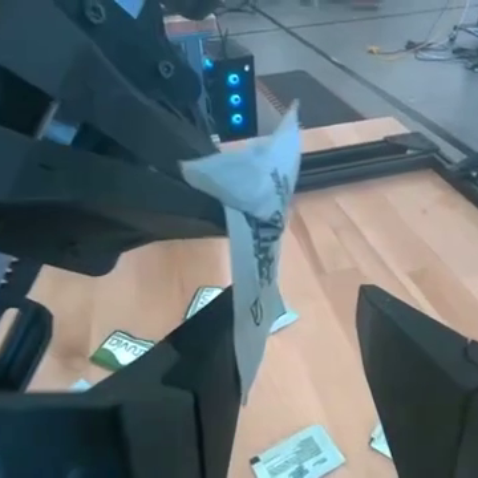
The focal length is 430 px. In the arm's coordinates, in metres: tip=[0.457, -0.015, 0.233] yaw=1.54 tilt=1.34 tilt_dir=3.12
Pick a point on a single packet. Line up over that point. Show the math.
Single packet: at (256, 226)
Spot straight below the gripper: below the picture
Gap right in the picture ~ -0.011 m
Gap up in the picture ~ -0.004 m
Picture right, in the arm's axes = (cos(yaw), sin(yaw)) = (cos(1.54), sin(1.54)) = (0.031, 1.000)
Picture up, in the arm's axes = (-sin(yaw), cos(yaw)) = (-1.000, 0.031)
Move = gap right * picture right + gap up * picture up = -0.011 * (0.031, 1.000) + (-0.004) * (-1.000, 0.031) = (0.004, -0.011) m
Goal = tip + move = (0.457, -0.015) + (0.004, -0.011) = (0.461, -0.026) m
Distance to move = sqrt(0.004**2 + (-0.011)**2) = 0.012 m
Lined up to begin with (within 0.02 m)? 0.012 < 0.02, so yes
